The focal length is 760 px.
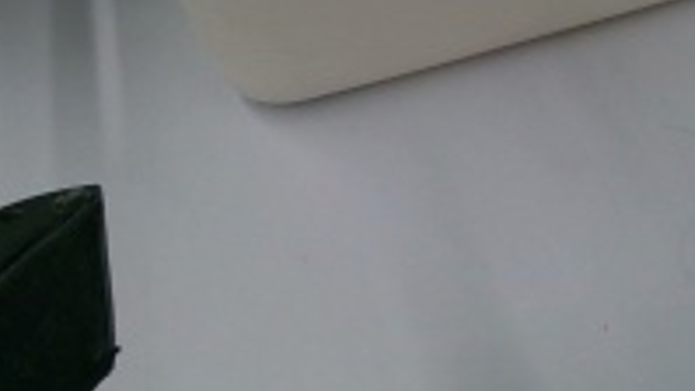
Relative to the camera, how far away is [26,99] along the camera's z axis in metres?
0.337

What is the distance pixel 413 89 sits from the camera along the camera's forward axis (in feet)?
1.018

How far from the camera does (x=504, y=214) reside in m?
0.270

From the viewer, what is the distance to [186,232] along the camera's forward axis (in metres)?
0.286

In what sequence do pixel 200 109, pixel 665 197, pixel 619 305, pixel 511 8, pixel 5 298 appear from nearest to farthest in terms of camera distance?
pixel 5 298 < pixel 619 305 < pixel 665 197 < pixel 511 8 < pixel 200 109

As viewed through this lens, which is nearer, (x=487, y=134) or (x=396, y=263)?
(x=396, y=263)

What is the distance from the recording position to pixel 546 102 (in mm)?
296

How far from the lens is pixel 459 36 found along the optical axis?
0.293 metres

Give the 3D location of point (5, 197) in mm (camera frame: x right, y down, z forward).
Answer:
(-133, 0, 307)

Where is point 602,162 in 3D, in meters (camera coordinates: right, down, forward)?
(0.095, -0.012, 0.277)

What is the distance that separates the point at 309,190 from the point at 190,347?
7.1 cm

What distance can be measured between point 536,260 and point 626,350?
0.138 ft

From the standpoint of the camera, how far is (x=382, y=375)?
24.4cm

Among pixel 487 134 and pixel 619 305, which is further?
pixel 487 134

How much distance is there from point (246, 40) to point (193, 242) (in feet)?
0.249

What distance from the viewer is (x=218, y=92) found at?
1.061ft

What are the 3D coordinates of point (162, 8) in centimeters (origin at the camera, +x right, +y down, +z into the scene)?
(-8.6, -8.8, 35.9)

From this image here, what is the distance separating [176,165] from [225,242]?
44 mm

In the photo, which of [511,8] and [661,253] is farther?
[511,8]

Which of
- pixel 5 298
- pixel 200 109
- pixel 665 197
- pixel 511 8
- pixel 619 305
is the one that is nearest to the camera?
pixel 5 298

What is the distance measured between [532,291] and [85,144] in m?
0.188

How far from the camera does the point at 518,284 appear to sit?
254mm

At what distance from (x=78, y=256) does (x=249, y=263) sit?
0.194 metres
